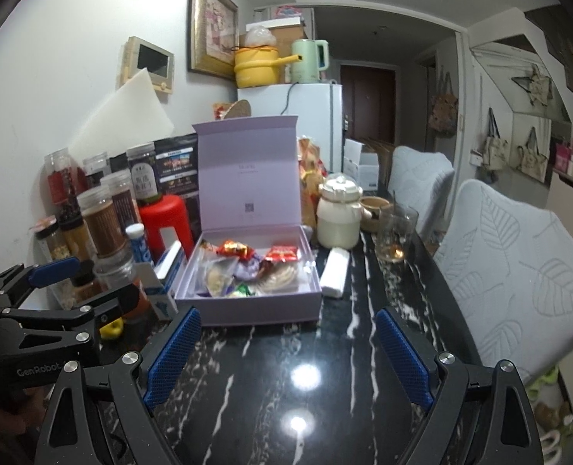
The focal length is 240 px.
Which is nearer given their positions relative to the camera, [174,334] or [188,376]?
[174,334]

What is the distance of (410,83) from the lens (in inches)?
105.94

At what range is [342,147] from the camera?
1090 millimetres

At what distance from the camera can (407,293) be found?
1.290 feet

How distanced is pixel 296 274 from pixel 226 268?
0.12m

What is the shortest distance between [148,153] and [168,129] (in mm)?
345

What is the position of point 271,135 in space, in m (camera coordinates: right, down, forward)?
(-0.033, -0.216, 0.502)

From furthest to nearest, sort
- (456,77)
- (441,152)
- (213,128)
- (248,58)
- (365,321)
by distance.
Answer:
(441,152) > (456,77) > (248,58) > (213,128) > (365,321)

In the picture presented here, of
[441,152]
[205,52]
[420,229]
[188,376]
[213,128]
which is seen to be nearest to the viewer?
[188,376]

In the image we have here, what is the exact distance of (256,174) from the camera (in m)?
0.51

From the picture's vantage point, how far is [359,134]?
11.863 feet

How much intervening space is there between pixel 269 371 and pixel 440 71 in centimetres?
276.8

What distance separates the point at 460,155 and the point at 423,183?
52.68 inches

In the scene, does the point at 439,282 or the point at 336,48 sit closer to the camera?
the point at 439,282

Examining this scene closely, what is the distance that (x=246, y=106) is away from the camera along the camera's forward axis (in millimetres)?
764

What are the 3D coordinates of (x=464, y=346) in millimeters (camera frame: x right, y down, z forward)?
(279, 177, 264)

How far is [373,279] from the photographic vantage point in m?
0.44

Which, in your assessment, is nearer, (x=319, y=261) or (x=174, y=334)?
(x=174, y=334)

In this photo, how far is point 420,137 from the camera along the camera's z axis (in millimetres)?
2749

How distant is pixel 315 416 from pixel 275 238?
0.38m

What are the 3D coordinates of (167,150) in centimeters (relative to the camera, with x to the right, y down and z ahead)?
(-26.7, -18.5, 46.5)

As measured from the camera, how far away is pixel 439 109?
1706mm

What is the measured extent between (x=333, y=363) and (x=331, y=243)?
11.02 inches
